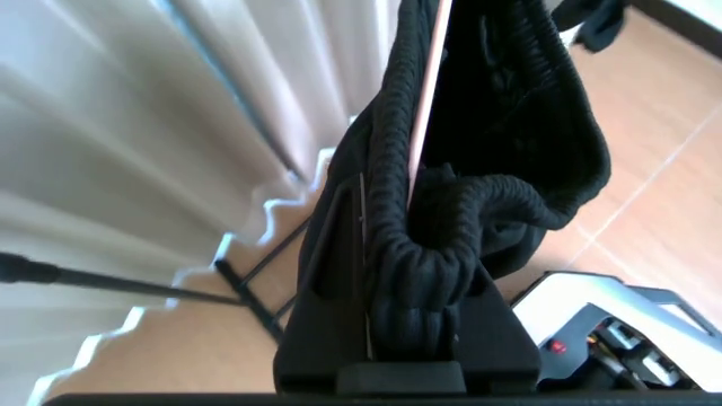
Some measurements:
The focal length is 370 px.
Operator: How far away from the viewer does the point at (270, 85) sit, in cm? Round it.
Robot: 85
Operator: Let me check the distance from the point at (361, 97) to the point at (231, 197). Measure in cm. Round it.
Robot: 54
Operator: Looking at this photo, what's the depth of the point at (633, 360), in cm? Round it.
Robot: 89
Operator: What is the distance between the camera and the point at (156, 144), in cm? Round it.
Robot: 73
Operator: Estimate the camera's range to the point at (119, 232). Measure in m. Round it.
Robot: 0.83
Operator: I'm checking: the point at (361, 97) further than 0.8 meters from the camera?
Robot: Yes.
